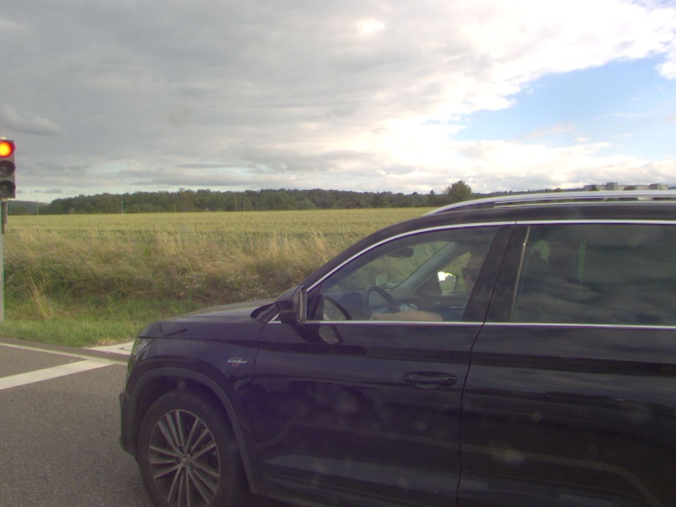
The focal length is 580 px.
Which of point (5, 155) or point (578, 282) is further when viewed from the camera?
point (5, 155)

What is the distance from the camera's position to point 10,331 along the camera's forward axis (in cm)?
932

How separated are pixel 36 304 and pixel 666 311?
15218mm

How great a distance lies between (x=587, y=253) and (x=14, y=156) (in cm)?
1169

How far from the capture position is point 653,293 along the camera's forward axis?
7.21ft

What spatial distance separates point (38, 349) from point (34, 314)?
4594 millimetres

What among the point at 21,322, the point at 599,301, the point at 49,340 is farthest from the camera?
the point at 21,322

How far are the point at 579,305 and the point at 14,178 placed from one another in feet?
38.3

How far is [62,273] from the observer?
15114mm

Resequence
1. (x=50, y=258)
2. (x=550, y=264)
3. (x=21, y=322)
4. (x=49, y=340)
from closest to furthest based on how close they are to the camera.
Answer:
1. (x=550, y=264)
2. (x=49, y=340)
3. (x=21, y=322)
4. (x=50, y=258)

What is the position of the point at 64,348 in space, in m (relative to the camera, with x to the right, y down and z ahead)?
(-3.92, 1.29, 8.26)

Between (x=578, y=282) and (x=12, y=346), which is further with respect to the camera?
(x=12, y=346)

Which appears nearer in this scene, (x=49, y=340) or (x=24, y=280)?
(x=49, y=340)

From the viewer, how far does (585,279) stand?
2.42 metres

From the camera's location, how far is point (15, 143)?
36.5 feet

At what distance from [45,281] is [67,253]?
1.11 m

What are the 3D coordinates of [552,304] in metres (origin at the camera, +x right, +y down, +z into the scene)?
(0.83, 0.19, 2.30)

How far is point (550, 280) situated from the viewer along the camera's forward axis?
7.83ft

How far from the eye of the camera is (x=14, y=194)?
441 inches

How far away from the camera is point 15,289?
15702 millimetres

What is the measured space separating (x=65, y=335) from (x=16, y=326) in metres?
1.47

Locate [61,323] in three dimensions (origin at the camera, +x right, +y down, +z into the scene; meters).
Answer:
(-5.19, 1.25, 10.80)

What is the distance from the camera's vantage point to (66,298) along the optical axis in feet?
47.3
